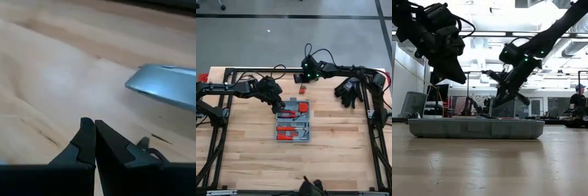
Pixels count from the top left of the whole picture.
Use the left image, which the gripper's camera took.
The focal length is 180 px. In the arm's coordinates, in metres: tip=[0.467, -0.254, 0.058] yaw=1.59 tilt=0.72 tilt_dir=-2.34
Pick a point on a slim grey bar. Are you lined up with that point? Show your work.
Slim grey bar: at (192, 95)
Spot straight below the gripper: (126, 126)
Offset right in the image ~ 0.052 m
Offset up in the image ~ 0.022 m
Image right, in the arm's axes = (cos(yaw), sin(yaw)) = (cos(1.59), sin(1.59)) = (-0.019, 1.000)
Image up, in the arm's axes = (-sin(yaw), cos(yaw)) = (-1.000, -0.019)
Move = offset right * image right + offset up * image up = 0.052 * (-0.019, 1.000) + 0.022 * (-1.000, -0.019) = (-0.023, 0.052) m
Goal = tip + move = (0.467, -0.254) + (-0.023, 0.052) = (0.444, -0.202) m
Length of the move = sqrt((-0.023)**2 + 0.052**2) = 0.057 m
Lined up (within 0.02 m)? 0.057 >= 0.02, so no
